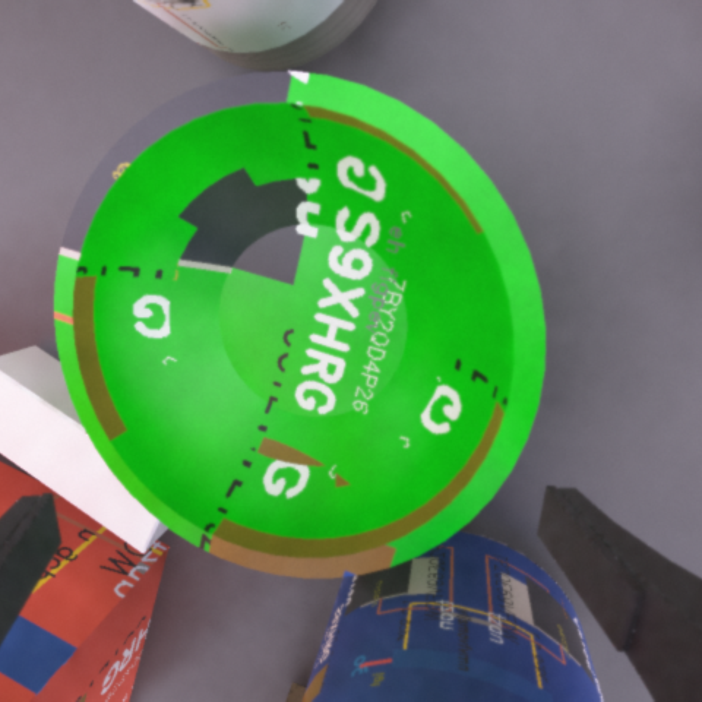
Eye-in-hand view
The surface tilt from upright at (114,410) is 16 degrees.
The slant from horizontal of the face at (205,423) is 48 degrees.
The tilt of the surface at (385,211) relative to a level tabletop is 44 degrees.
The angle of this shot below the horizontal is 72 degrees.
